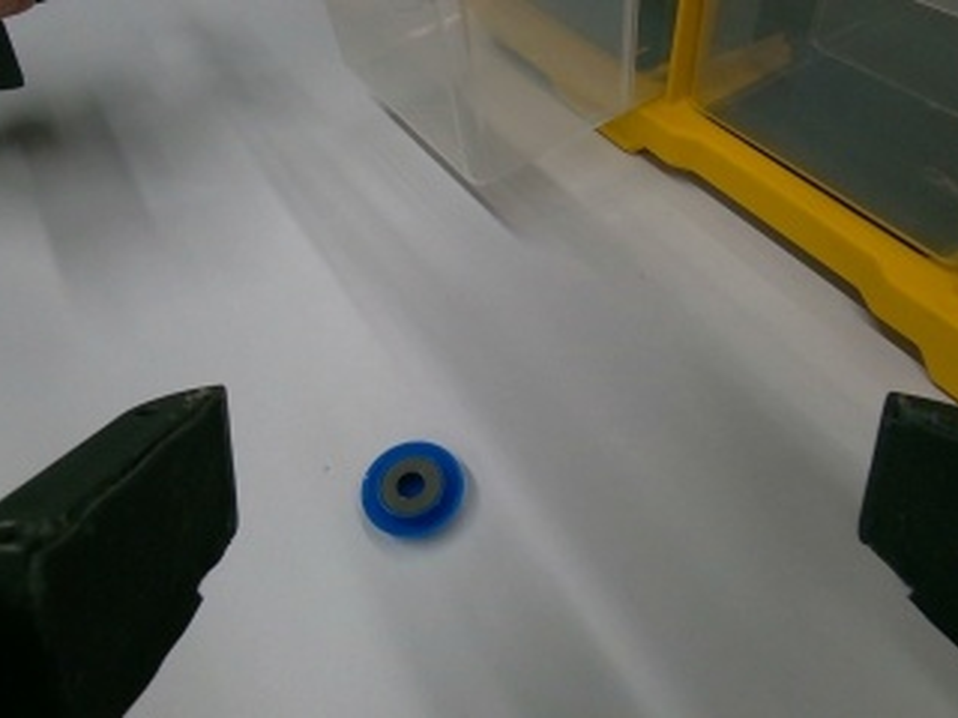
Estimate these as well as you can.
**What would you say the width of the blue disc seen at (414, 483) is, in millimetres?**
28

